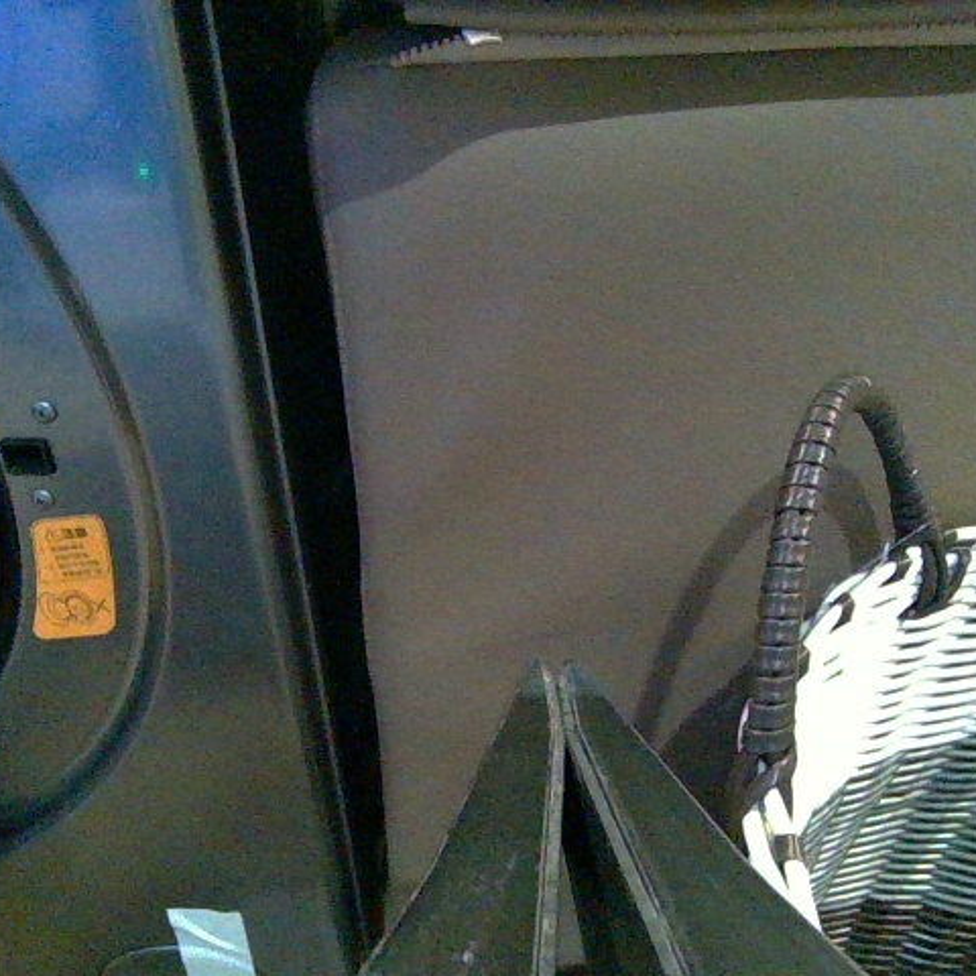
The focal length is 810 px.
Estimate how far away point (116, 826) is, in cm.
41.5
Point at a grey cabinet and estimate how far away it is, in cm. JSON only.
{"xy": [669, 367], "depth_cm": 29.9}
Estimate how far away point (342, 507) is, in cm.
36.7
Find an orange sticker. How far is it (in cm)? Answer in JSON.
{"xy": [72, 580], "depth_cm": 34.5}
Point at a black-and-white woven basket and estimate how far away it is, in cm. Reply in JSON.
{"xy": [974, 735], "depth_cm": 38.6}
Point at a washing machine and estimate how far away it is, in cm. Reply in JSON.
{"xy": [62, 407], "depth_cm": 30.3}
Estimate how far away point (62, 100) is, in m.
0.243
